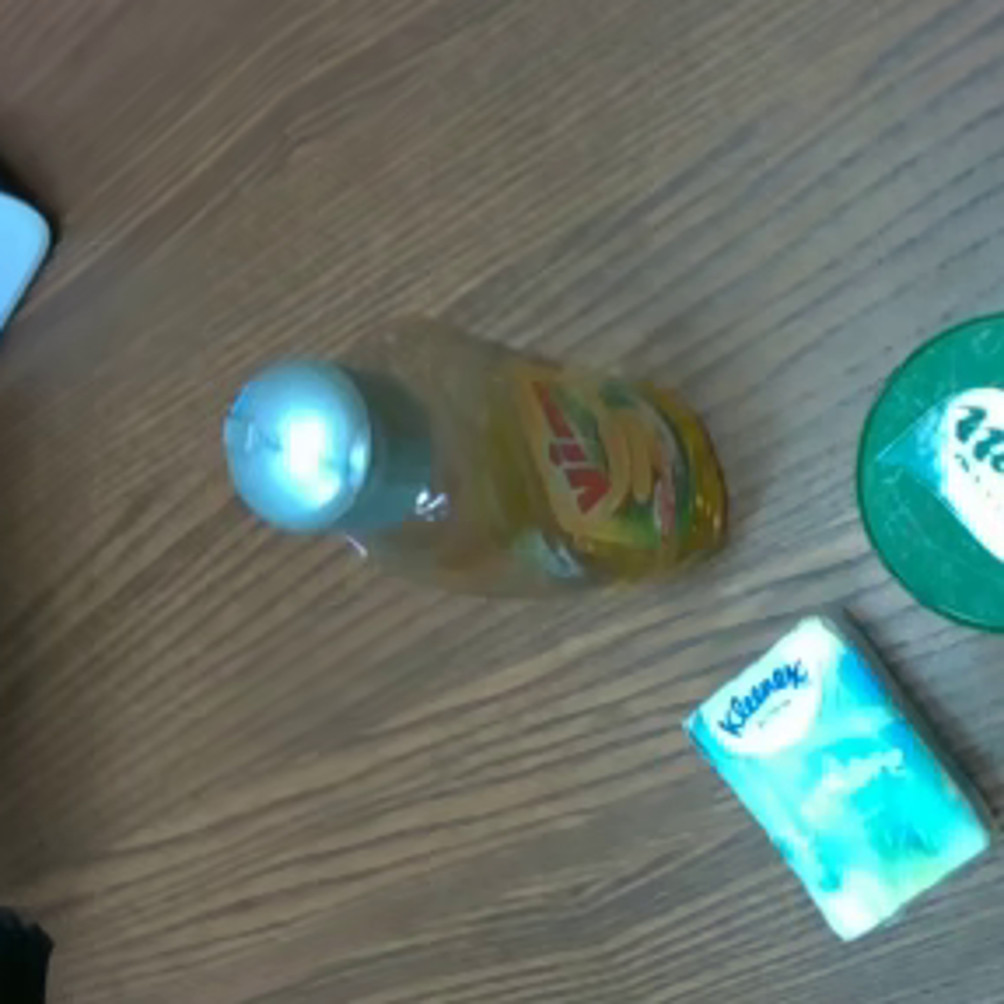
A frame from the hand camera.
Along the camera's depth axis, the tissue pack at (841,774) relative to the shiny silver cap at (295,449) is farther.
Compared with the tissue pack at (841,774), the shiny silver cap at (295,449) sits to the left in the photo.
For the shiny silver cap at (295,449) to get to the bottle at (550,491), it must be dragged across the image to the right.
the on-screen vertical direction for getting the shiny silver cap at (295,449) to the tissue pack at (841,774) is down
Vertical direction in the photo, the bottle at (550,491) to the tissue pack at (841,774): down.
